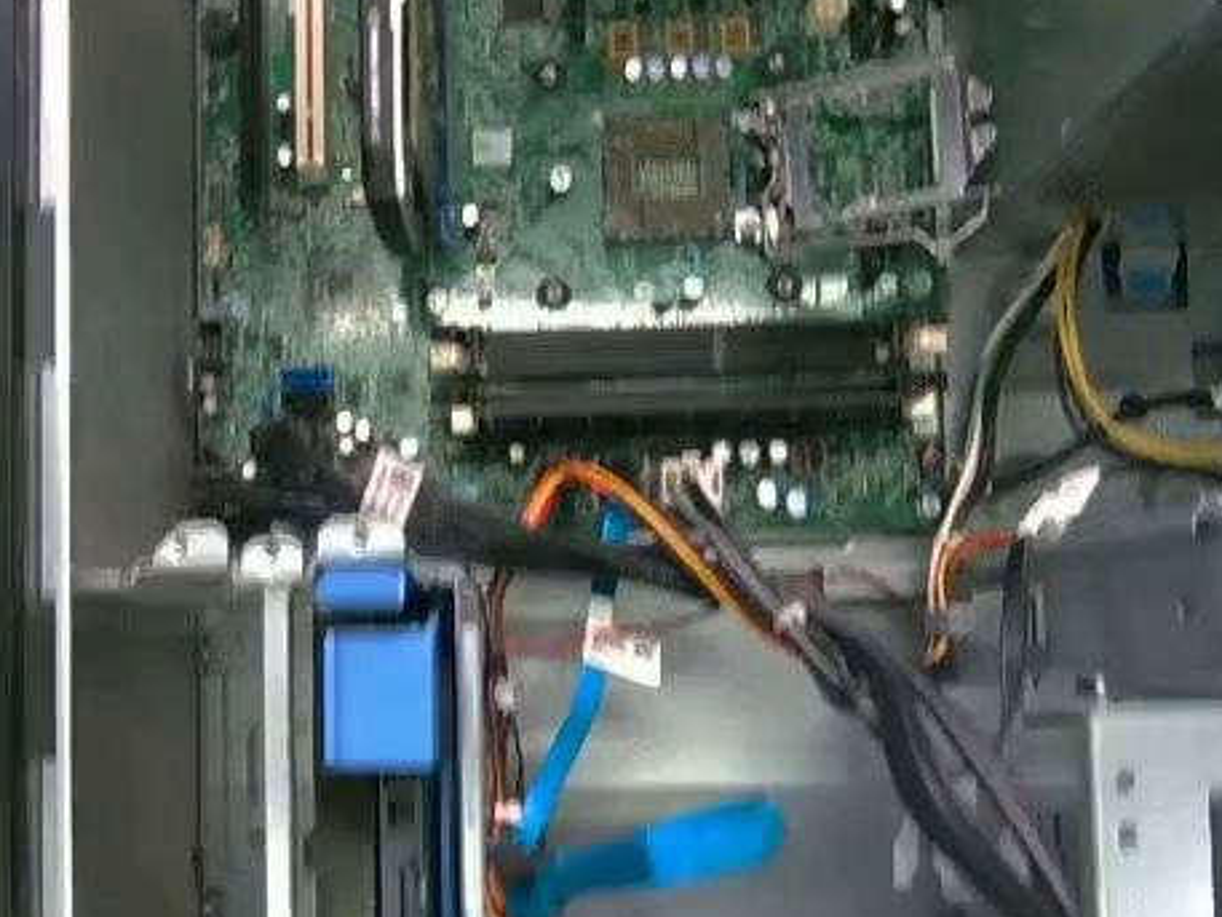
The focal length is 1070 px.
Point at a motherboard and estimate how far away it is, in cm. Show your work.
Position in the image: (627, 207)
Edge pixels: (201, 231), (955, 241)
Apparent size = sqrt((955 - 201)**2 + (241 - 231)**2) = 754 px
Actual size ~ 24.2 cm
Depth = focal length * actual size / apparent size = 1070 * 24.2 / 754 = 34.3 cm
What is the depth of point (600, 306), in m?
0.348
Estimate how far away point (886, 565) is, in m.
0.346
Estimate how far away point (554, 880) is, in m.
0.255
